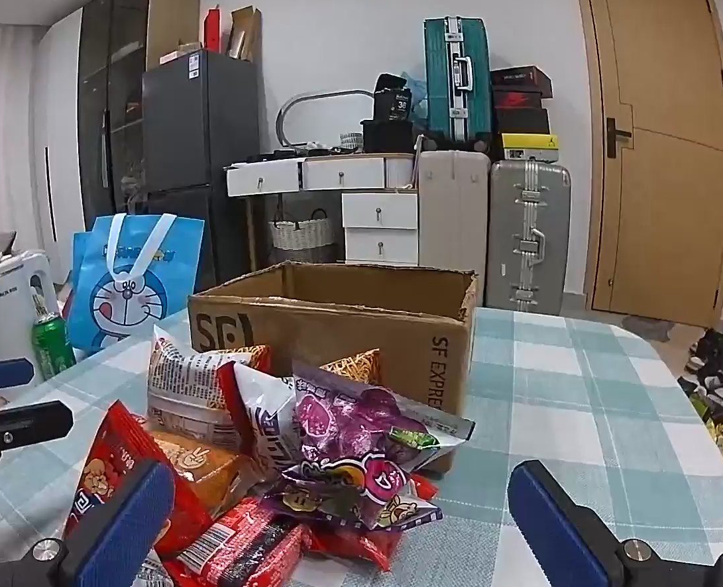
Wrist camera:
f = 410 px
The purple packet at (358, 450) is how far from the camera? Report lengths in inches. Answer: 6
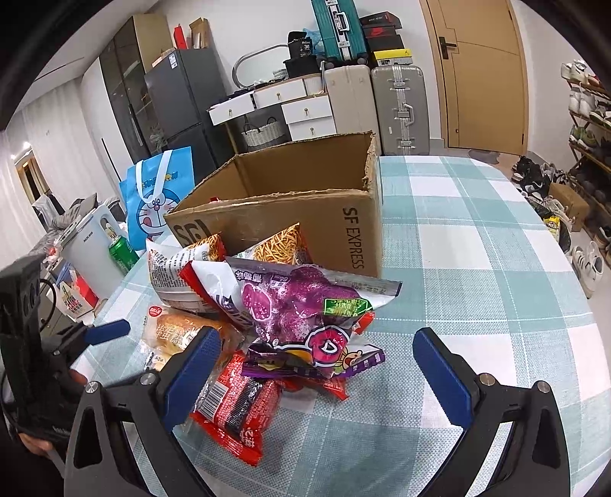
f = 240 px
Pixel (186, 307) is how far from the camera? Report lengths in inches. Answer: 7
